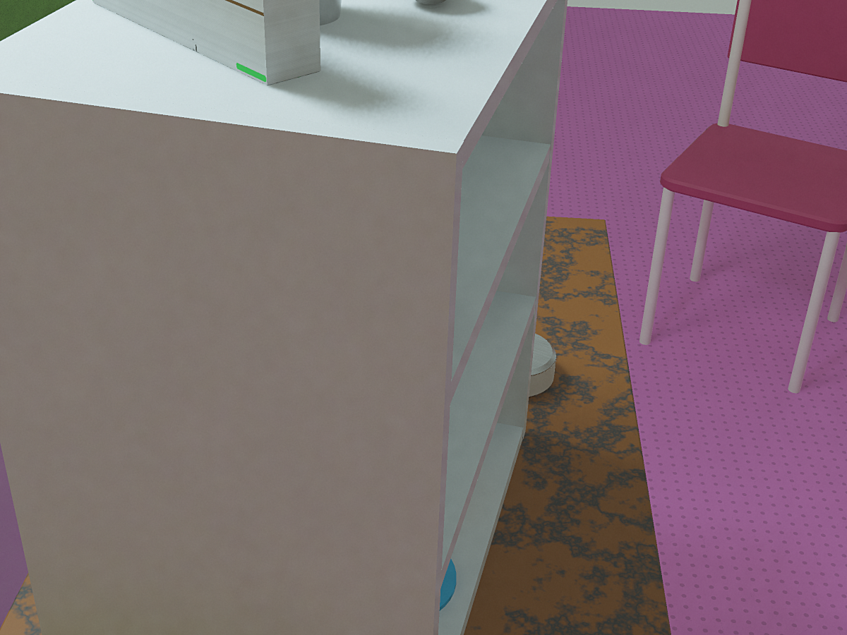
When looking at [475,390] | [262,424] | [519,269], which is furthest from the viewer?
[519,269]

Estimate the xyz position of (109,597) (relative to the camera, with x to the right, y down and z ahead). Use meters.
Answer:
(-0.216, 0.193, 0.772)

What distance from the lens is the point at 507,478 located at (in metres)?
1.002

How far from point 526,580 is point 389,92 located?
47.3 cm

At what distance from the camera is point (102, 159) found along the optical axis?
58.7 cm

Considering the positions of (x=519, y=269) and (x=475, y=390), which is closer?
(x=475, y=390)

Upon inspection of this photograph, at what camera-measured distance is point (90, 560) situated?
2.483 feet

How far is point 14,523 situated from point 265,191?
4.325 ft

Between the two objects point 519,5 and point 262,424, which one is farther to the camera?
point 519,5

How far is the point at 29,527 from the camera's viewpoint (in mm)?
755

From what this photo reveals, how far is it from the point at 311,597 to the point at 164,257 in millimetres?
249

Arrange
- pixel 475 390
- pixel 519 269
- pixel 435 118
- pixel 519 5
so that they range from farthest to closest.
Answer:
1. pixel 519 269
2. pixel 475 390
3. pixel 519 5
4. pixel 435 118

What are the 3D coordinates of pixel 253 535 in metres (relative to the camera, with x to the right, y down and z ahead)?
(-0.106, 0.137, 0.704)

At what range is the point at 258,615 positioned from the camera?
2.434 ft

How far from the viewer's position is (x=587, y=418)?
3.628 ft

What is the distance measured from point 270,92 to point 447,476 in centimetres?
31.0

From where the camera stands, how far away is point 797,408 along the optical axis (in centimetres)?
262.7

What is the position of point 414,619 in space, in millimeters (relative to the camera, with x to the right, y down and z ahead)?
(-6, 190, 706)

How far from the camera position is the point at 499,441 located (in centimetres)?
104.7

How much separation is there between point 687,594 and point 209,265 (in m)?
1.720

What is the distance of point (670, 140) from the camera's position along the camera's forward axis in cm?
396.6

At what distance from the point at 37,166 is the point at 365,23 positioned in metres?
0.222

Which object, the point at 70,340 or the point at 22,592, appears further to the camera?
the point at 22,592
